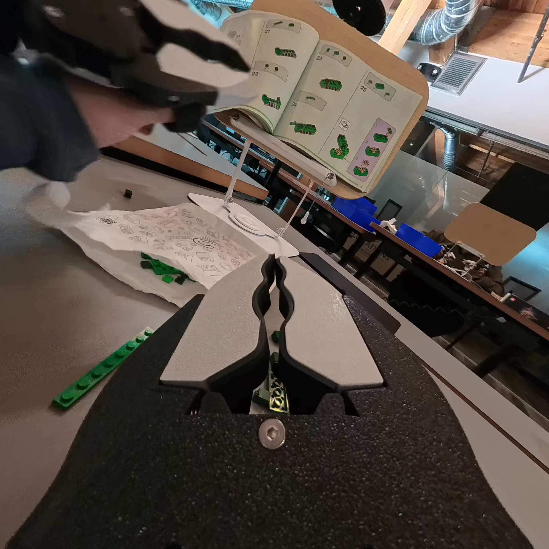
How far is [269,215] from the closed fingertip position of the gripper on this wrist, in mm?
569

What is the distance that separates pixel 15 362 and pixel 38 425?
38mm

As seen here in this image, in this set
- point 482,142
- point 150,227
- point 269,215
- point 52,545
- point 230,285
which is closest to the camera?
point 52,545

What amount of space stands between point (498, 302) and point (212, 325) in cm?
166.2

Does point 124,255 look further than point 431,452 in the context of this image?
Yes

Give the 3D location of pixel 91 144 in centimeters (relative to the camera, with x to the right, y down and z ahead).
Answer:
(-13.4, -9.5, 16.9)

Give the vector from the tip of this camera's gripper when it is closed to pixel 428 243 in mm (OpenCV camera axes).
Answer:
(1097, -210, 1502)

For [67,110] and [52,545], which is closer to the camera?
[52,545]

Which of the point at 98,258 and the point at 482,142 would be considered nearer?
the point at 98,258

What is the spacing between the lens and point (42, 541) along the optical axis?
0.038 metres

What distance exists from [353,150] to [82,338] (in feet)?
1.431

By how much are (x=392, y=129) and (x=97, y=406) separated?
50.1 cm

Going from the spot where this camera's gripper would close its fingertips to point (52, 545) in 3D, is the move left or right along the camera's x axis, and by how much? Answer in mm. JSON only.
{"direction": "left", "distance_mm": 35}

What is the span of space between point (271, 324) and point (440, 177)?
3.960m

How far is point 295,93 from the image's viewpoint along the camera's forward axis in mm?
388

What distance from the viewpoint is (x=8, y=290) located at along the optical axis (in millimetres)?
144

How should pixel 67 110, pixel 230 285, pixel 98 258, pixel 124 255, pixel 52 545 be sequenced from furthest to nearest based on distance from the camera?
1. pixel 124 255
2. pixel 98 258
3. pixel 67 110
4. pixel 230 285
5. pixel 52 545

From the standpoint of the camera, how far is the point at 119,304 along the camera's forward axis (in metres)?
0.177

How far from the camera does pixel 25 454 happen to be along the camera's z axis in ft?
0.314

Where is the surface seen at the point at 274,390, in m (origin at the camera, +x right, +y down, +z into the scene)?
(0.000, 0.091, 0.182)

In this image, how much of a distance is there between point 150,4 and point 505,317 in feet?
5.922

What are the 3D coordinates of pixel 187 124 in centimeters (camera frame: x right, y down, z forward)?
(-7.7, -13.3, 20.5)

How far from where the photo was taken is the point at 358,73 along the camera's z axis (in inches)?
14.99

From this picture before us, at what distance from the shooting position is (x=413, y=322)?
161.2 centimetres

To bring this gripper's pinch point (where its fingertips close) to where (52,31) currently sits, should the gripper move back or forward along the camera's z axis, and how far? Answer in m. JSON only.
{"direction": "back", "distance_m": 0.024}

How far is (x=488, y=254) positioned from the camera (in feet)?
4.198

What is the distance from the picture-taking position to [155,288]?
206 millimetres
